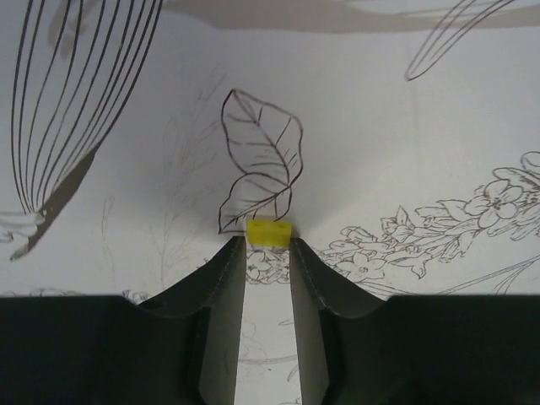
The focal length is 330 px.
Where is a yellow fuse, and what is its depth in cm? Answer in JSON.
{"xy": [263, 232], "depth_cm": 14.4}
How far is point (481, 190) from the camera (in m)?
0.13
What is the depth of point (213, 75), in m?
0.11
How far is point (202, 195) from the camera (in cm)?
13.8
